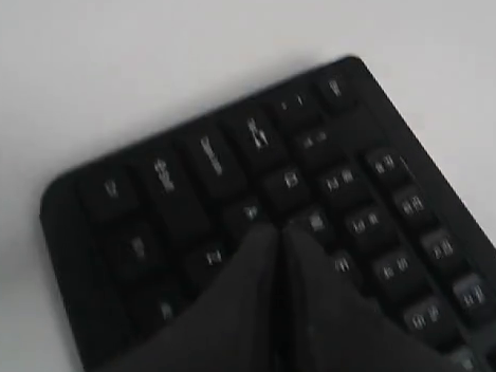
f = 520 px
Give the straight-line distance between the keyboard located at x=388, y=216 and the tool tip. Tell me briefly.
That's about 83 mm.
